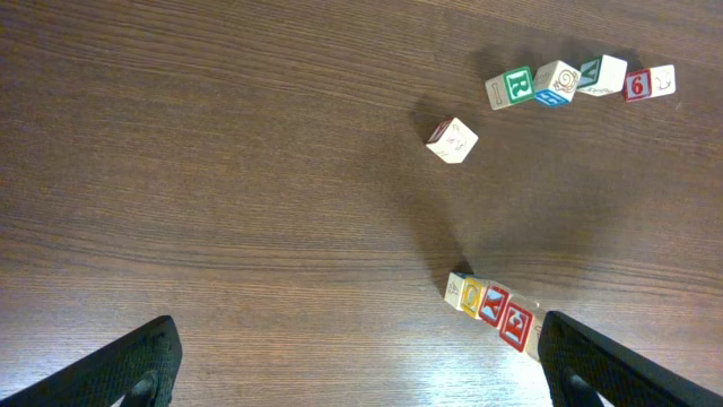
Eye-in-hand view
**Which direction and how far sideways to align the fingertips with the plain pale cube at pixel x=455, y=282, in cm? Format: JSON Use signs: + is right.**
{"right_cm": 9.2}

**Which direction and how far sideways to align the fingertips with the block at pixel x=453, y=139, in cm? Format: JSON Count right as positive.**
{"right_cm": 8.2}

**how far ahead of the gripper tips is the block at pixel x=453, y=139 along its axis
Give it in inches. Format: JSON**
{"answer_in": 10.0}

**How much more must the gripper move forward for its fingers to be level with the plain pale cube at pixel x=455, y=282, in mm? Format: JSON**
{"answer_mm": 219}

